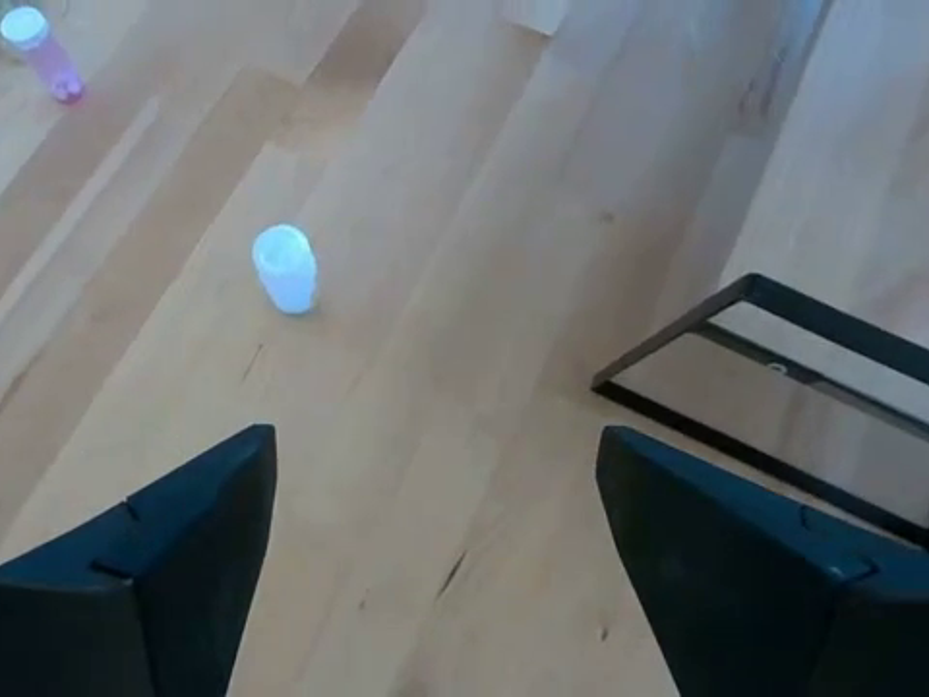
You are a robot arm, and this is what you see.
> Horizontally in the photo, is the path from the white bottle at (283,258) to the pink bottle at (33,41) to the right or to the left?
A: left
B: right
A: left
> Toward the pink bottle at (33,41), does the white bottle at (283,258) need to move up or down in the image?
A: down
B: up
B: up
